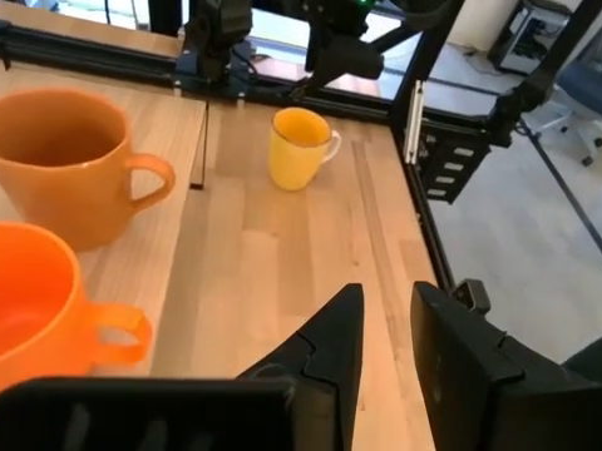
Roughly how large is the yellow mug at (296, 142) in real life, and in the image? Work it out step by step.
Actual span ≈ 11.6 cm
Edges: (269, 172), (321, 117)
Apparent span = √((321 − 269)² + (172 − 117)²) = 76 px
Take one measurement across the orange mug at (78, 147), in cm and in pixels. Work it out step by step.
Actual span ≈ 9.7 cm
Edges: (12, 203), (122, 111)
Apparent span = √((122 − 12)² + (203 − 111)²) = 143 px
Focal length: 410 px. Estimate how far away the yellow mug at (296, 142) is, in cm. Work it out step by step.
Depth = focal length × actual span ÷ apparent span = 410 × 11.6 ÷ 76 = 62.6 cm
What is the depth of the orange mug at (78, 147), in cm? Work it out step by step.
Depth = focal length × actual span ÷ apparent span = 410 × 9.7 ÷ 143 = 27.8 cm
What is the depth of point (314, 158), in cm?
59.6
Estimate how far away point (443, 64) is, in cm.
333.6
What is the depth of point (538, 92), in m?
0.810
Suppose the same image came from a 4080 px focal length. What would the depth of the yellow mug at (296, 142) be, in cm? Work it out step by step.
Depth = focal length × actual span ÷ apparent span = 4080 × 11.6 ÷ 76 = 622.7 cm
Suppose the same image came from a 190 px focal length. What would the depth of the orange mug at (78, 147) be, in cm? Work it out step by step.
Depth = focal length × actual span ÷ apparent span = 190 × 9.7 ÷ 143 = 12.9 cm
